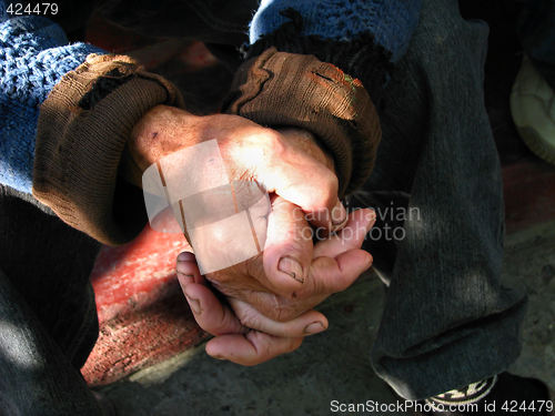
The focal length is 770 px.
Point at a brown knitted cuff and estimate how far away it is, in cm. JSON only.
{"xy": [93, 141], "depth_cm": 50.0}
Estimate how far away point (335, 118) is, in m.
0.531
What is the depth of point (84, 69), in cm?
51.6
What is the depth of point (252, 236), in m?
0.494
